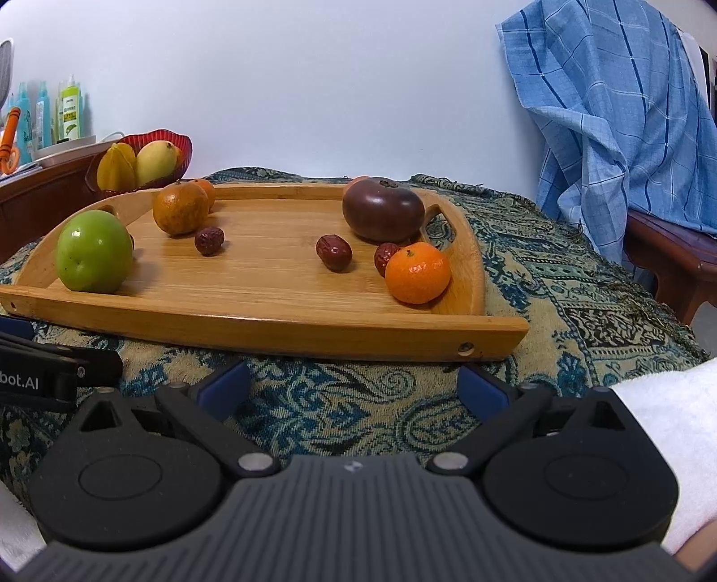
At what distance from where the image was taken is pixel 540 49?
19.86 inches

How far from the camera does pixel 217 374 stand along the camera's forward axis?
0.10 metres

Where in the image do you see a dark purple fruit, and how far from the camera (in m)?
[383, 209], 0.242 m

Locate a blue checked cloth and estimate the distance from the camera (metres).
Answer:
(618, 117), 0.449 metres

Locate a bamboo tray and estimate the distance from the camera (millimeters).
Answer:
[268, 329], 148 millimeters

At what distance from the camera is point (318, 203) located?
1.137ft

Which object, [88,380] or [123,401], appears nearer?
[123,401]

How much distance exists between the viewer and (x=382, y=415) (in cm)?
13.6

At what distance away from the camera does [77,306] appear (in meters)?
0.15

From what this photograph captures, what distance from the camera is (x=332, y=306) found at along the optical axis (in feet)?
0.61

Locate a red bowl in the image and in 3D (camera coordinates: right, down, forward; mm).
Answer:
(183, 141), at (-336, -282, 547)

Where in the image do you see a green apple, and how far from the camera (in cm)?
[93, 257], 15.3 cm

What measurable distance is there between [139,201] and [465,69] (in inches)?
26.13

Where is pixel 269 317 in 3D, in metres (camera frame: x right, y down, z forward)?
(-0.038, 0.014, 0.146)

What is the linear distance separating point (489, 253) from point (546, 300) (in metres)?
0.07

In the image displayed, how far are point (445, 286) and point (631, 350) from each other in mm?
147

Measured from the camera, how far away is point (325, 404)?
0.461 ft

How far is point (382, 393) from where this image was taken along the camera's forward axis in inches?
5.76

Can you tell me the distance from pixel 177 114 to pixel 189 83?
8.0 centimetres

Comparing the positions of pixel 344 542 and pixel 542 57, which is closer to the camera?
pixel 344 542

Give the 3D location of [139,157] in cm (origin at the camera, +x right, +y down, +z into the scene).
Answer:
(-36.2, -21.3, 44.2)

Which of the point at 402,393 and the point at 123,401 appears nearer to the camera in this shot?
the point at 123,401
